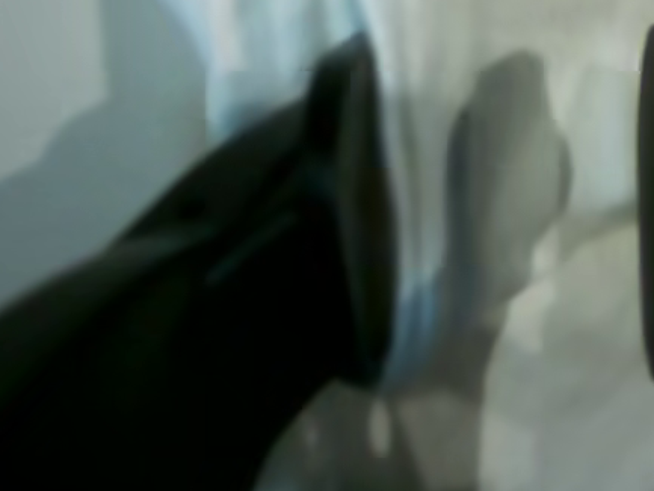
[INFO] depth to the point at (562, 410): 172 mm
[INFO] more distant: the point at (452, 360) or the point at (349, 30): the point at (452, 360)
[INFO] nearer item, the point at (91, 304) vs the point at (117, 185): the point at (91, 304)
